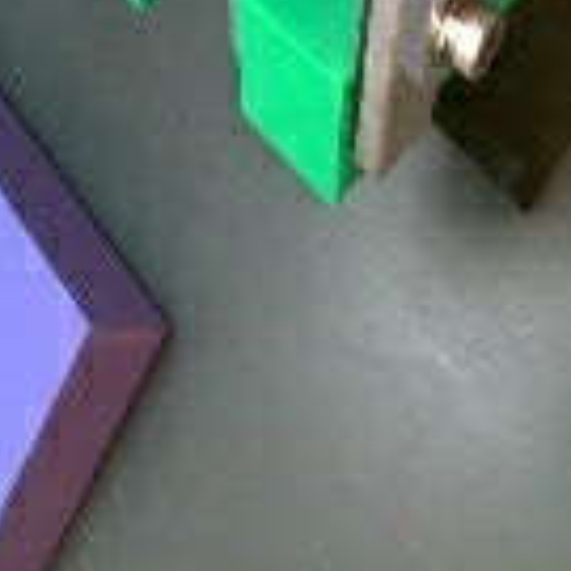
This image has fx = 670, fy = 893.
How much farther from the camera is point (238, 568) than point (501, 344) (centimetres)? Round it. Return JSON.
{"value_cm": 4}

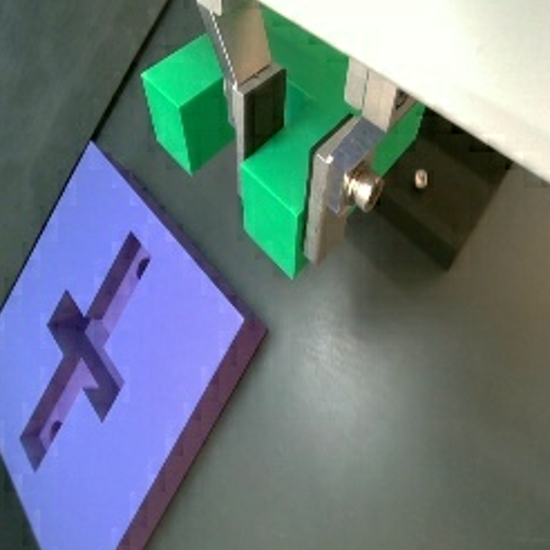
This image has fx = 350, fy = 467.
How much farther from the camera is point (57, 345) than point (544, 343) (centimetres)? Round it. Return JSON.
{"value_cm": 8}

